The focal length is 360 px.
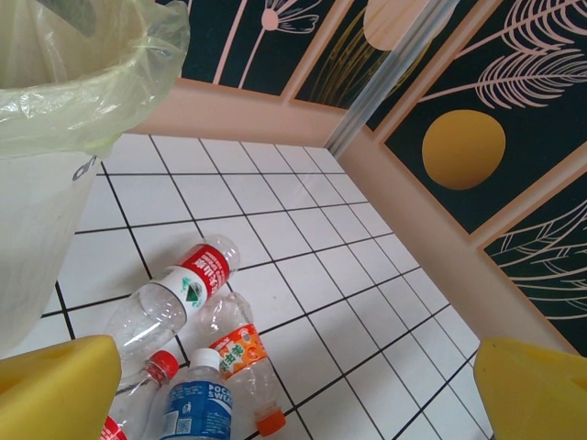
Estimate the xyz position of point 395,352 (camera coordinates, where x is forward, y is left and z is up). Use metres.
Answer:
(0.595, -0.171, -0.215)

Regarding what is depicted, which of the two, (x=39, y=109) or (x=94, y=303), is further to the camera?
(x=94, y=303)

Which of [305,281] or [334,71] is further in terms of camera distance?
[334,71]

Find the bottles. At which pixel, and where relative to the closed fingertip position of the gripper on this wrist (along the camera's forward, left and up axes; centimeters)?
(188,283), offset (30.7, 11.6, -3.4)

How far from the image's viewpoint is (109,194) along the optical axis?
0.505 metres

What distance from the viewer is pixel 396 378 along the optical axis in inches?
21.98

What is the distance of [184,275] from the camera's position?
40.6 cm

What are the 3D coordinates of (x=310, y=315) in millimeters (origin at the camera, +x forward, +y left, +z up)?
(551, -28, -142)

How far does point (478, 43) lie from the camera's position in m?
0.757

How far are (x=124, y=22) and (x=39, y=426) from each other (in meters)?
0.261

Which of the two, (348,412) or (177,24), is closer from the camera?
(177,24)

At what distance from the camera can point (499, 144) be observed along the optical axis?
2.472ft

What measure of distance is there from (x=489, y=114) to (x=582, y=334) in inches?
18.49

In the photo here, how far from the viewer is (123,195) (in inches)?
20.38

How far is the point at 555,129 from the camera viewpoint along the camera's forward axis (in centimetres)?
68.4

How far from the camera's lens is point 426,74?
840 mm

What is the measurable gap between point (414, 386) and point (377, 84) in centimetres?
68.7

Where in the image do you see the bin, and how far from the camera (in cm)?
[46, 229], 22.3 cm

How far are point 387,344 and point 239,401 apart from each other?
30.3 centimetres
